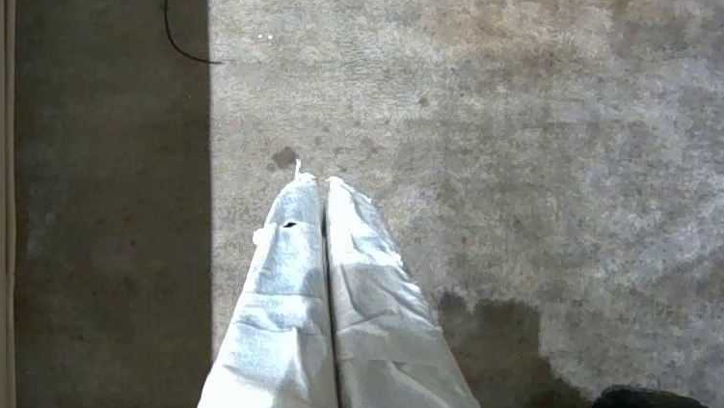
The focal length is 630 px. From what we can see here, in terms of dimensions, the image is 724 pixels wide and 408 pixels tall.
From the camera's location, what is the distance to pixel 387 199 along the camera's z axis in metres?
0.59

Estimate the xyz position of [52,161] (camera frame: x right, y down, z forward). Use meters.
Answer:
(-0.289, -0.040, 0.547)

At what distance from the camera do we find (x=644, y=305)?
62.8 centimetres

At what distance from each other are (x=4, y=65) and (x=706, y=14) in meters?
0.61

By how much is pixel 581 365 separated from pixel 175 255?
39.5 centimetres

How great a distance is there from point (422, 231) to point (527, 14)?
8.85 inches

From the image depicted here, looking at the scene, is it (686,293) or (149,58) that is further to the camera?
(686,293)

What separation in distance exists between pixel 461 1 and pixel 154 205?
344 millimetres

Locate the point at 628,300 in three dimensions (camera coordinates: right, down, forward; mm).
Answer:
(245, 92, 626)

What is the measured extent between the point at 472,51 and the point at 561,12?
0.297 ft

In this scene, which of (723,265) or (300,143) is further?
(723,265)

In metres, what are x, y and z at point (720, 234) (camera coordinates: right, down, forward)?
(0.330, 0.030, 0.640)

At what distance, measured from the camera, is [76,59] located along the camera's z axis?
0.55 metres

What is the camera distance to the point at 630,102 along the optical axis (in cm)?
63.1

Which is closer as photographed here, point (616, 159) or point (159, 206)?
point (159, 206)

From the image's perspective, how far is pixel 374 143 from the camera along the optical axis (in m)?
0.59

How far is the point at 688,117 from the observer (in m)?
0.64

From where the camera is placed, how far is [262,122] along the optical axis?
1.903 feet

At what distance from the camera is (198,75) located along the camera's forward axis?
1.876 feet

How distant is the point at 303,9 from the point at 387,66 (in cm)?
9.5

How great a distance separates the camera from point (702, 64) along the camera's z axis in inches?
25.27
